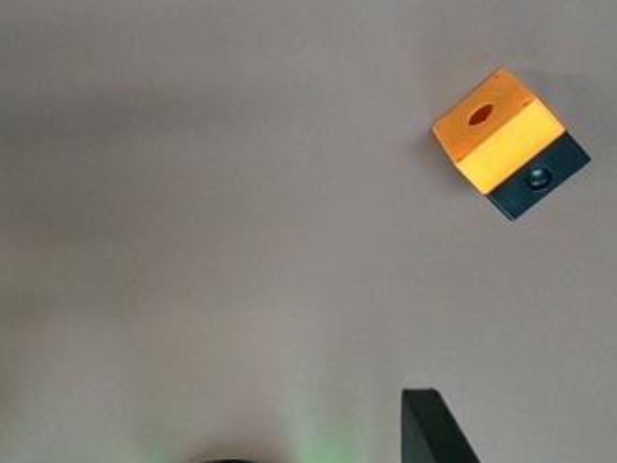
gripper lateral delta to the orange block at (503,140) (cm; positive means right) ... 19.6
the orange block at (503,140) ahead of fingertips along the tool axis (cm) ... 33.2
